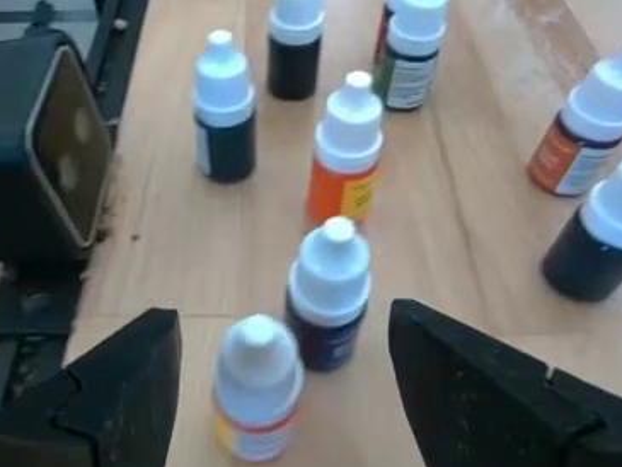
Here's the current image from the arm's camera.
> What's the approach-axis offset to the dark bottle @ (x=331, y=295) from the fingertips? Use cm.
About 0.7 cm.
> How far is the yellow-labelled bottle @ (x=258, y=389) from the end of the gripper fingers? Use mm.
Around 15 mm, I'd say.
